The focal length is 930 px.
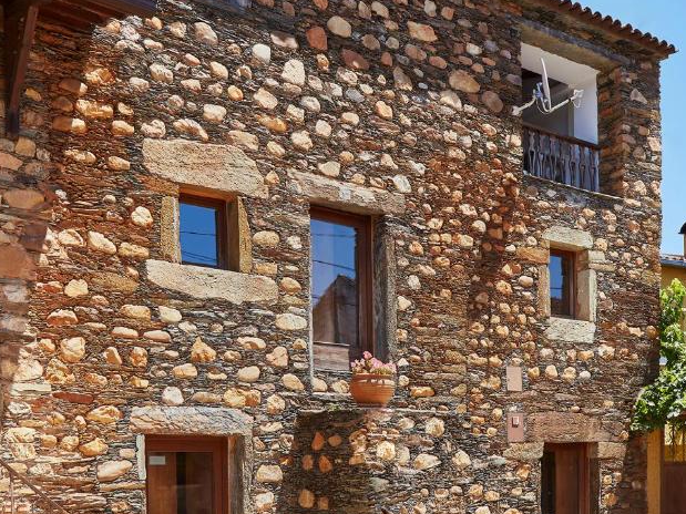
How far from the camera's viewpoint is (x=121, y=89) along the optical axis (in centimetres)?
724

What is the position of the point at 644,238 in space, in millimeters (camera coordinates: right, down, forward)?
(3818, -233, 11759)

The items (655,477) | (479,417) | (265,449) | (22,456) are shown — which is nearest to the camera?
(22,456)

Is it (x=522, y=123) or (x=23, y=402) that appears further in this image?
(x=522, y=123)

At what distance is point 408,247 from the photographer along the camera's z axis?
9053 mm

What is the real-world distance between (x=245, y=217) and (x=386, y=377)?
1.78 metres

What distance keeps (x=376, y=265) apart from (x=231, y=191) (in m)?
1.83

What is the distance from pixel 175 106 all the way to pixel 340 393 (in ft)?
9.60

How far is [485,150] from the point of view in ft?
32.4

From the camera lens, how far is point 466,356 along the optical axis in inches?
371

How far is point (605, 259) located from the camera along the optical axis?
36.8ft

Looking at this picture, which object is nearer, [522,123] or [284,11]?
[284,11]

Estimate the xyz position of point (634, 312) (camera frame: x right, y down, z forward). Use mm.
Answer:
(3601, 690, 11490)

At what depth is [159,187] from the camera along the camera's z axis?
7.38m

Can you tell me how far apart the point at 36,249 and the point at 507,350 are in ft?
16.9

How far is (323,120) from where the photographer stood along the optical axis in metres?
8.48

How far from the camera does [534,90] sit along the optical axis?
449 inches

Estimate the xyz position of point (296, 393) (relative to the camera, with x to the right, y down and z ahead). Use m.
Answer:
(-0.40, 1.18, 8.05)

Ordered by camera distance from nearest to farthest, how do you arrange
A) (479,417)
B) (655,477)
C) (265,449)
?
(265,449) → (479,417) → (655,477)

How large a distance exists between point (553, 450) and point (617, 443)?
926mm

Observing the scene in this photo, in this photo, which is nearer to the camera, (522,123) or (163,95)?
(163,95)

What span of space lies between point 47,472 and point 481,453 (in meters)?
3.85

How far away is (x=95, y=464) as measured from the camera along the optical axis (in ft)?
22.4
